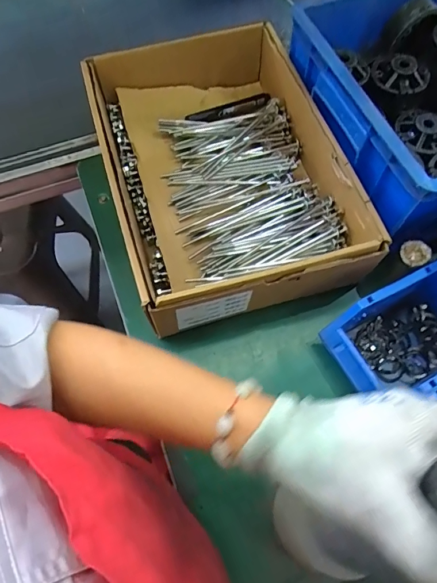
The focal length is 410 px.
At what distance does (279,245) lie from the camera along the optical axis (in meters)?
0.48

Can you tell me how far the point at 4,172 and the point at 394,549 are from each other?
621 mm

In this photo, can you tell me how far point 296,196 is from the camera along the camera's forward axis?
19.98 inches

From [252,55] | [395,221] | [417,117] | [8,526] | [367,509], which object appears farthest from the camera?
[252,55]

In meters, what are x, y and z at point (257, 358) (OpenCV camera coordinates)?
(0.046, 0.080, 0.493)

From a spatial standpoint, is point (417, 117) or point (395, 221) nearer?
point (395, 221)

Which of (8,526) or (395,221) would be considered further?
(395,221)

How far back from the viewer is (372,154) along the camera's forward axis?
450 millimetres

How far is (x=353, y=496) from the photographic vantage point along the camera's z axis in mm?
211

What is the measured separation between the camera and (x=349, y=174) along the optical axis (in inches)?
18.43

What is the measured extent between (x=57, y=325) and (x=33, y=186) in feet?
1.23

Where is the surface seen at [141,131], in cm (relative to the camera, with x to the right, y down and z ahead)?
(-10.2, -21.3, 55.0)

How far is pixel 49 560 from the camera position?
0.602ft

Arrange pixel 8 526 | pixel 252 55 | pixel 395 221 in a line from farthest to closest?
1. pixel 252 55
2. pixel 395 221
3. pixel 8 526

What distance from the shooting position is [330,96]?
1.575 ft

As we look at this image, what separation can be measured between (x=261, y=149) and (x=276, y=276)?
214 millimetres

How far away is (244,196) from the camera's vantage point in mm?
512

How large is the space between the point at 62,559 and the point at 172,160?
44.8cm

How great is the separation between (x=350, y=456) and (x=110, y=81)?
55.1 centimetres

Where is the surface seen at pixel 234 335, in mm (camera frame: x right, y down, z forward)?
(19, 52, 488)

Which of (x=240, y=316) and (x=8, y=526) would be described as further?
(x=240, y=316)

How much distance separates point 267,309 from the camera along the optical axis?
0.49m

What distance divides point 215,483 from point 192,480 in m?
0.02
